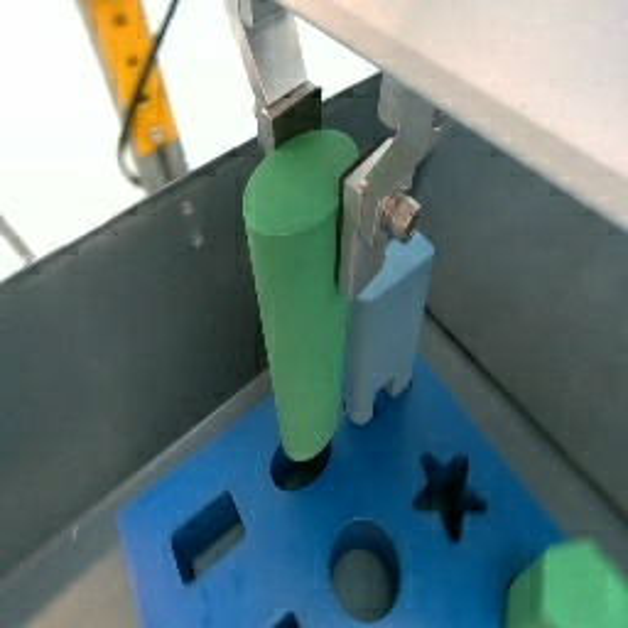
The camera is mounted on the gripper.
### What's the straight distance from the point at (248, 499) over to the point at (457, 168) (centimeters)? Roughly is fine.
Around 29 cm.

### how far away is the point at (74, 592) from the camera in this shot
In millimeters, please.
Around 276 mm.

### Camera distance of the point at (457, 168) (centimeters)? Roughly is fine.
Around 36 cm.

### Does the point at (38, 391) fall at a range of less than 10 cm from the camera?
No.

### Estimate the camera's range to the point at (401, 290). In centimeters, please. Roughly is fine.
Around 21 cm.

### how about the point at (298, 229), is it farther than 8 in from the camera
No.

